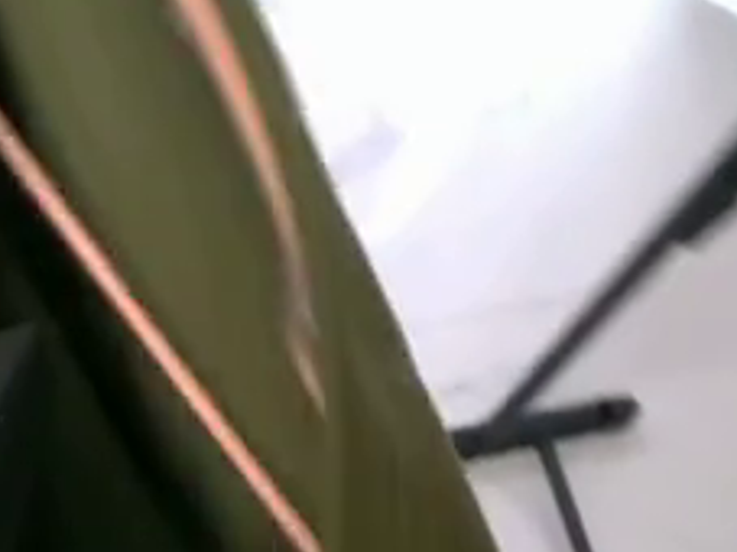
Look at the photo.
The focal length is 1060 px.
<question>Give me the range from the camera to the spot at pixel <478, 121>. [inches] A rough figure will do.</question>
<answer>Estimated at 57 inches.</answer>
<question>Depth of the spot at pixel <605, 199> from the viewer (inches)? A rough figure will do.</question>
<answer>Somewhere near 57 inches.</answer>
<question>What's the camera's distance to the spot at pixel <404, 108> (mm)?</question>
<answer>1433 millimeters from the camera.</answer>
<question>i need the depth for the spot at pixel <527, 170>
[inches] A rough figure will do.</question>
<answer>About 56 inches from the camera.</answer>
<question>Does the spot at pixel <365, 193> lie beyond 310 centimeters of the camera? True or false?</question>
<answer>False.</answer>
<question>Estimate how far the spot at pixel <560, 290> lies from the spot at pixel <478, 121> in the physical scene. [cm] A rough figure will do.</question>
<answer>The distance is about 26 centimeters.</answer>
